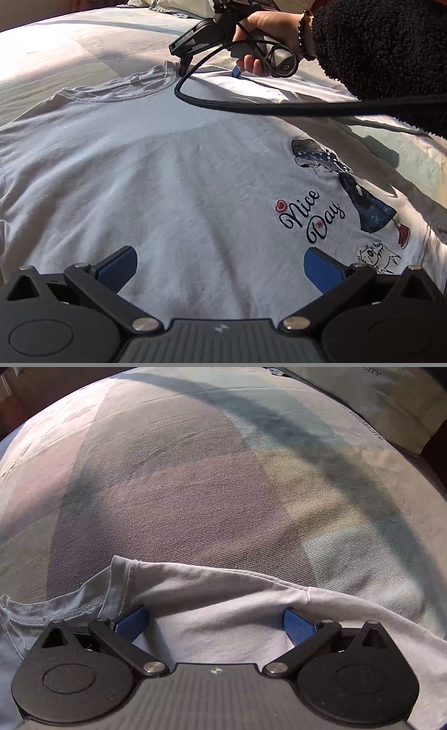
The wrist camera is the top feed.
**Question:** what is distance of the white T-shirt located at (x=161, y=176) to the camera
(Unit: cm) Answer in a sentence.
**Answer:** The white T-shirt located at (x=161, y=176) sits about 22.9 centimeters away.

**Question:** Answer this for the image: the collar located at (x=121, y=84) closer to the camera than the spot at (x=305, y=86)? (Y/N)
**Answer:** Y

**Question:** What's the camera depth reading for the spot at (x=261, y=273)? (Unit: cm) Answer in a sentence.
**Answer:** I'd estimate 18.0 centimeters.

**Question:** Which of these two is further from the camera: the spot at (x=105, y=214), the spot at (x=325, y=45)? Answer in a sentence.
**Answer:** It's the spot at (x=325, y=45).

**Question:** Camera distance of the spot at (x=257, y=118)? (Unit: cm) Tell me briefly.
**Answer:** Maybe 33.9 centimeters.

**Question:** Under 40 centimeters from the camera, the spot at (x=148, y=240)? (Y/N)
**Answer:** Y

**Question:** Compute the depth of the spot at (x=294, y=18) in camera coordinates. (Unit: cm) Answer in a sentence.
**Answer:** The camera is 26.1 centimeters from the spot at (x=294, y=18).

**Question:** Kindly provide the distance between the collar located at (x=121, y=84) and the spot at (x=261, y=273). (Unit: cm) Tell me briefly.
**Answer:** Looks like 32.5 centimeters.

